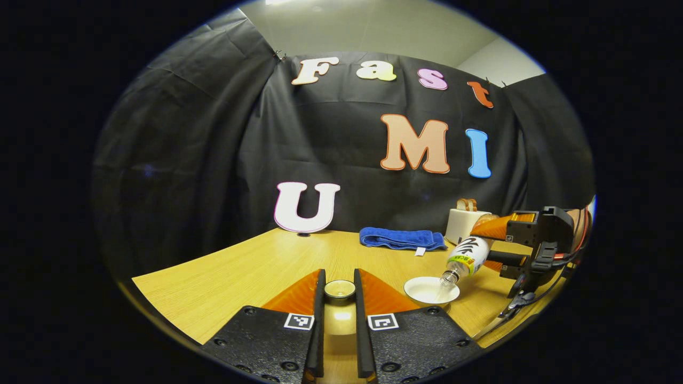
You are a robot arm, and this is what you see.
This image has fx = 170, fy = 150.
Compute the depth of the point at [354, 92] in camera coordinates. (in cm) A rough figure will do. 82
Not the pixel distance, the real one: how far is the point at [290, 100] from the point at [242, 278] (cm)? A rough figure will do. 103
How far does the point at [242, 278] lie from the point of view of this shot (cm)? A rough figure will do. 24
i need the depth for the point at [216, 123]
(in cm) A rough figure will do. 53
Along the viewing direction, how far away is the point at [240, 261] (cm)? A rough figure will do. 31
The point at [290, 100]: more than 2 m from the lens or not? No
